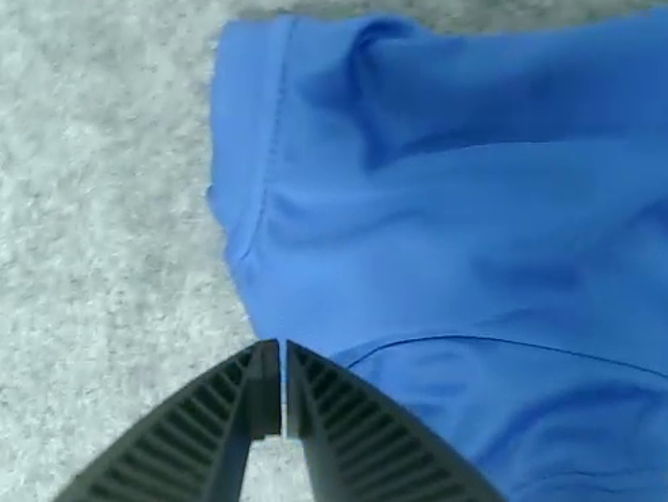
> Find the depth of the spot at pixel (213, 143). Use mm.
203 mm
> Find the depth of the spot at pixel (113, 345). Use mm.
225 mm
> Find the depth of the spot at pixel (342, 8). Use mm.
204 mm
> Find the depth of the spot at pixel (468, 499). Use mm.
84 mm
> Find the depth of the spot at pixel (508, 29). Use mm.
205 mm
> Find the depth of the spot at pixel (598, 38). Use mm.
199 mm
